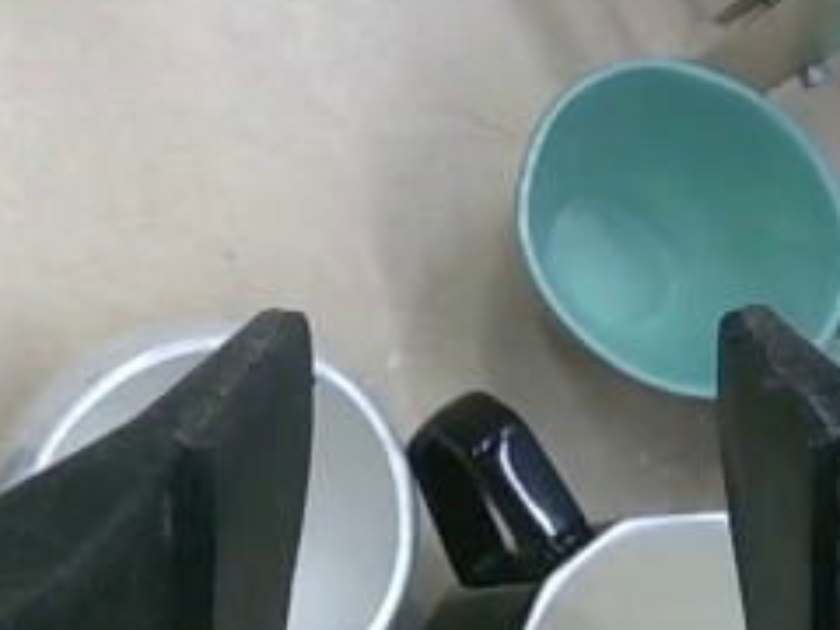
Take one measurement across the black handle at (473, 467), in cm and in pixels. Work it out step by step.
Physical span ≈ 3.9 cm
Endpoints: (438, 410), (538, 574)
Apparent span = √((538 - 438)² + (574 - 410)²) = 192 px
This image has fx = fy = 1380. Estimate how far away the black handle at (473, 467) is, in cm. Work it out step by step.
Depth = focal length × physical span / apparent span = 1380 × 3.9 / 192 = 28.0 cm
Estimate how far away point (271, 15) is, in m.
0.394
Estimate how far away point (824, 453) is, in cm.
10.1
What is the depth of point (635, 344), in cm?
39.0
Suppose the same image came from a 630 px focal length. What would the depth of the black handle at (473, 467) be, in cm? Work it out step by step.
Depth = focal length × physical span / apparent span = 630 × 3.9 / 192 = 12.8 cm
